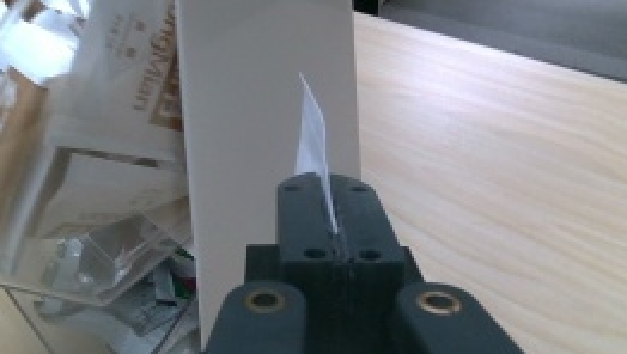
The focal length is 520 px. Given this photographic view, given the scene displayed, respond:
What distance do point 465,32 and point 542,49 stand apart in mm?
255

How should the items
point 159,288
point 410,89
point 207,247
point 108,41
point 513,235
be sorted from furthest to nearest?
1. point 410,89
2. point 513,235
3. point 159,288
4. point 207,247
5. point 108,41

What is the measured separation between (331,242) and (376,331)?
0.01 m

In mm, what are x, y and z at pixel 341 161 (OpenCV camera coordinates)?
(12, -7, 234)

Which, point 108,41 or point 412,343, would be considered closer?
point 412,343

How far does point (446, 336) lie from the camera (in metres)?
0.06

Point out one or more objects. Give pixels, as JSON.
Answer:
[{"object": "thin white sachet", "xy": [314, 151]}]

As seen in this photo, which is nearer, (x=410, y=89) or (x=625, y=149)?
(x=625, y=149)

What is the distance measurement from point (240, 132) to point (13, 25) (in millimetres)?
77

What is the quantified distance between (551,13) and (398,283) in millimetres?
1858

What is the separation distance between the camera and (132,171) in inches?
6.31

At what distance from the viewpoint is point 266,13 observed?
0.540 ft

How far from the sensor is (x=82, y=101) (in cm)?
13.6

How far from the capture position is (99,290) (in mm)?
170

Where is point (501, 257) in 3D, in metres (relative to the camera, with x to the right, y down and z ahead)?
(0.117, 0.050, 0.334)

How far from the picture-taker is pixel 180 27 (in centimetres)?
14.2

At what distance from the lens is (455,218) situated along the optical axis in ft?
1.18

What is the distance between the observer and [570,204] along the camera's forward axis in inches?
14.16
